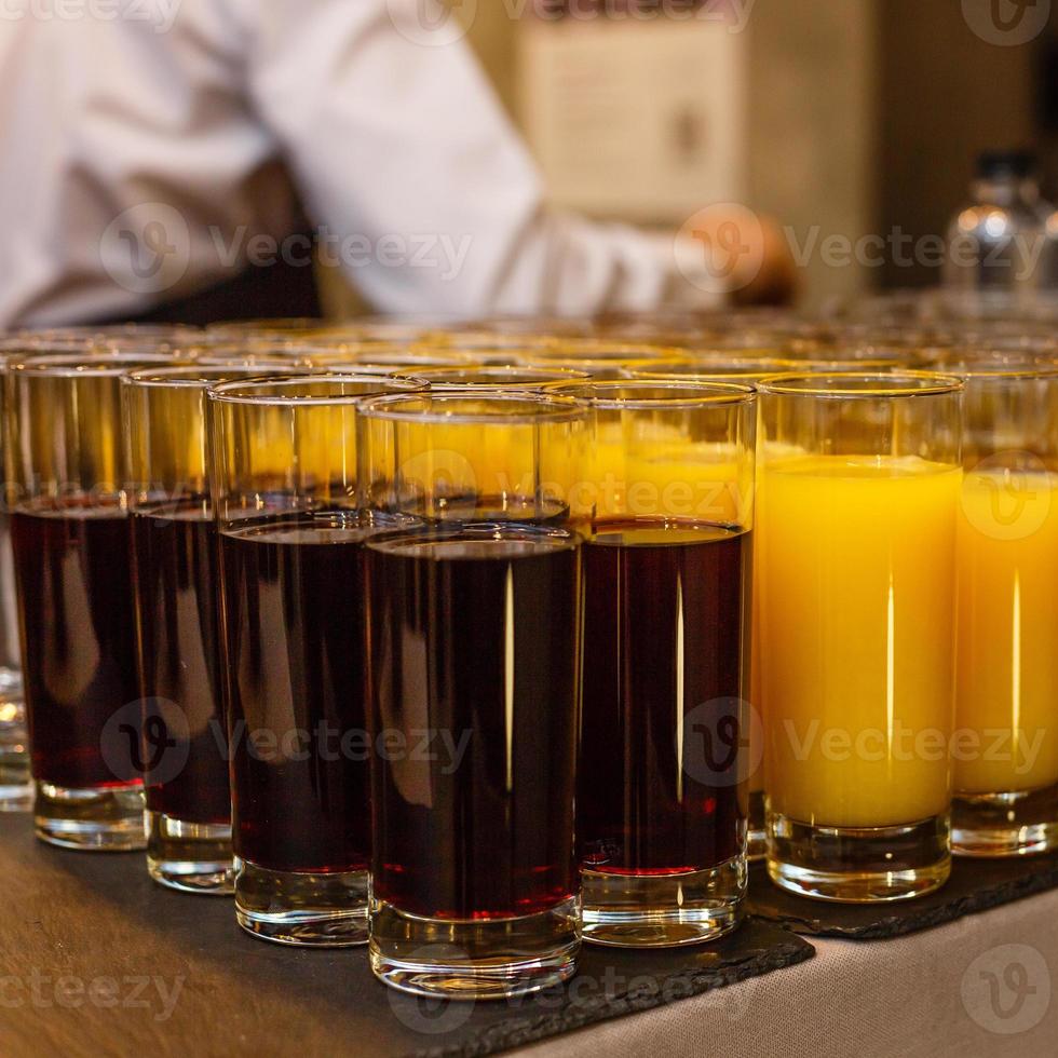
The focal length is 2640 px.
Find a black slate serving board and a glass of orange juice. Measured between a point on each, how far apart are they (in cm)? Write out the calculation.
Black slate serving board: at (1054, 866), depth ~ 78.6 cm
Glass of orange juice: at (857, 628), depth ~ 73.7 cm
Offset across the image ~ 9.4 cm
Depth offset = 78.6 - 73.7 = 4.9 cm
Distance = sqrt(offset across the image**2 + depth offset**2) = sqrt(9.4**2 + 4.9**2) = 10.6 cm
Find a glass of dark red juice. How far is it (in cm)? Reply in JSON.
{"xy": [473, 689], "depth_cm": 67.1}
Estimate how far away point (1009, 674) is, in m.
0.79
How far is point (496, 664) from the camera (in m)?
0.67
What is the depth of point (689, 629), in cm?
70.8
